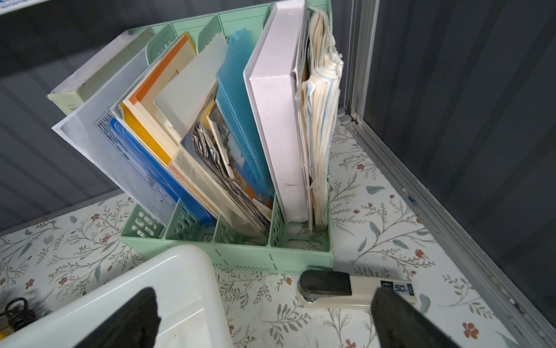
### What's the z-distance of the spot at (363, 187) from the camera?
44.5 cm.

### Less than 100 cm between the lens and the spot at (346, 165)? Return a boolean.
True

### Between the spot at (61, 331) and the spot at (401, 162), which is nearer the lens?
The spot at (61, 331).

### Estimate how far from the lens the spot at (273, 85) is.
20.9 cm.

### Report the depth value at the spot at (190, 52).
34.6 cm.

